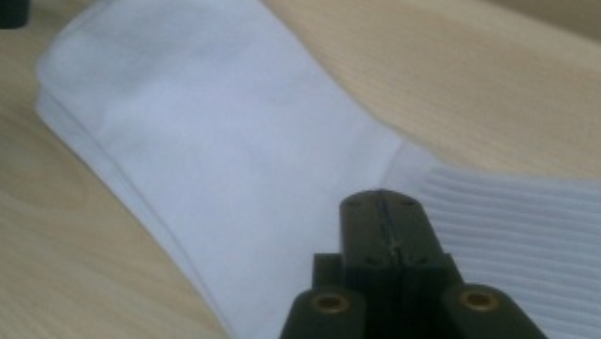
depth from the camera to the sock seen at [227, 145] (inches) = 7.0
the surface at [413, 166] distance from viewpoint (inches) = 6.3
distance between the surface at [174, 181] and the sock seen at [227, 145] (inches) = 0.9
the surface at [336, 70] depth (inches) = 7.0
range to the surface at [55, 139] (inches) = 7.8
